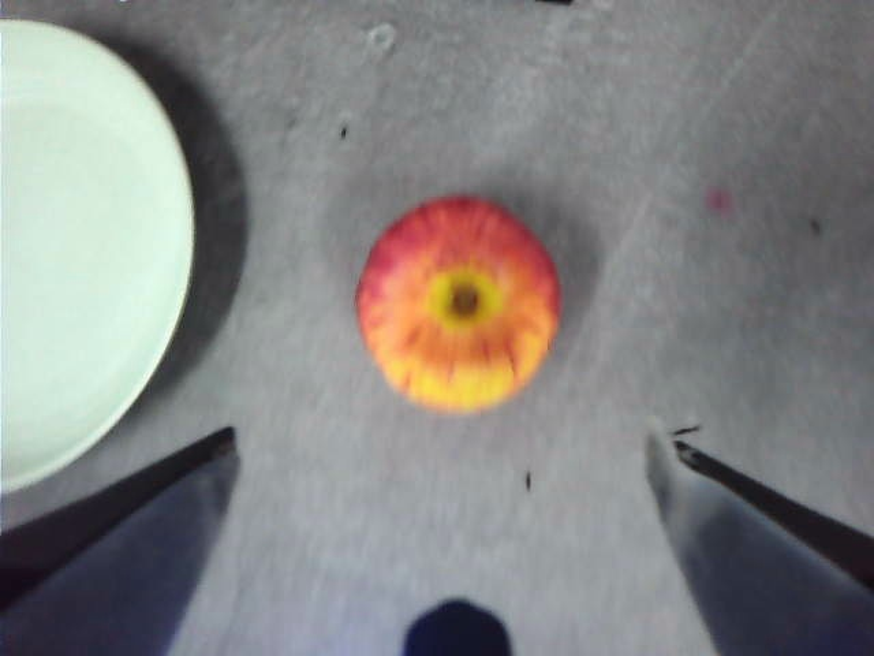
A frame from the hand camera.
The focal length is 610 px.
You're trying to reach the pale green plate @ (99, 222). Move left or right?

Left.

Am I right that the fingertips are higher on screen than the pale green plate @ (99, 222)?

No.

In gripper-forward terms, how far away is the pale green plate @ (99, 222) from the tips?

Around 0.159m.

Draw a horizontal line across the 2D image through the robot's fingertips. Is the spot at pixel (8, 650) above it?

No.

